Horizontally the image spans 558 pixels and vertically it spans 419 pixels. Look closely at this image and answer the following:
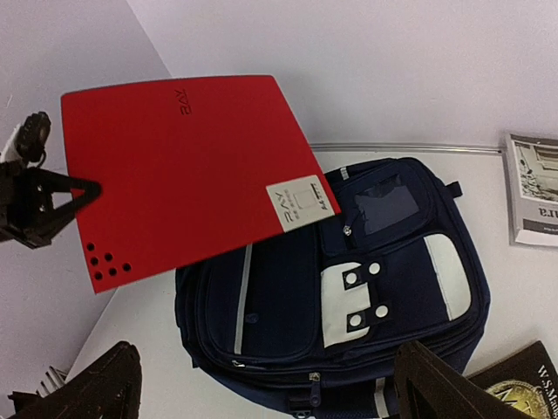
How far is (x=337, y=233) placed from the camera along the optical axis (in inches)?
16.42

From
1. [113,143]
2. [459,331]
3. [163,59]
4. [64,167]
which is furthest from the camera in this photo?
[163,59]

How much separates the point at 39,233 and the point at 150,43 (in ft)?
2.021

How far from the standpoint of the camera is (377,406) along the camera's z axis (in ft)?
0.825

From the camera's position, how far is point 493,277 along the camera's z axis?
333mm

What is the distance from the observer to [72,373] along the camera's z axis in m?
0.485

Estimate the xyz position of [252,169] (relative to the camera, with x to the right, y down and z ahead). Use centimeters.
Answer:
(-2.4, -4.8, 35.2)

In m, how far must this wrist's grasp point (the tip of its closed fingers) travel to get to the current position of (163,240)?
0.219

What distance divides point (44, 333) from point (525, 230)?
2.879 ft

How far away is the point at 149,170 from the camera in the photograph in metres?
0.300

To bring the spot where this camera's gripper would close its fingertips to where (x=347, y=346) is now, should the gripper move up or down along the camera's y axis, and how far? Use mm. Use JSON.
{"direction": "down", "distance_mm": 98}

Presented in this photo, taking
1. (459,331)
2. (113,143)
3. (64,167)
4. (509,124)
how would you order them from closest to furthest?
(459,331) → (113,143) → (509,124) → (64,167)

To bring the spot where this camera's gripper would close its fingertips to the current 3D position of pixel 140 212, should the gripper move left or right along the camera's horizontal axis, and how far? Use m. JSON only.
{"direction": "left", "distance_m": 0.135}

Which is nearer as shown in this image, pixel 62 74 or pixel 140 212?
pixel 140 212

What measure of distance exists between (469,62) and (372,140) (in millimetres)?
281

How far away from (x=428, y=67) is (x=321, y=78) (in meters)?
0.216

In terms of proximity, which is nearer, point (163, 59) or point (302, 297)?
point (302, 297)

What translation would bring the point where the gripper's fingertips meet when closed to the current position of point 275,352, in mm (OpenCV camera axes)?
(1, 119, 240)

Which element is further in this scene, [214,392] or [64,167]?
[64,167]

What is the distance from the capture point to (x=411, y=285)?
301mm

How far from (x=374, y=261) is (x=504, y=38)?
0.427 meters

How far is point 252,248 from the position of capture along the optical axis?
0.452m

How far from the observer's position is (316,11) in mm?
454

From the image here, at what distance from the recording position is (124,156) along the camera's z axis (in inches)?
11.56

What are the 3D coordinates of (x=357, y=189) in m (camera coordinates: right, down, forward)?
(0.130, -0.031, 0.446)

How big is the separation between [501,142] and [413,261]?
0.391 meters

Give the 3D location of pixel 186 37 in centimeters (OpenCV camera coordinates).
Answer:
(-20.1, -40.1, 59.9)
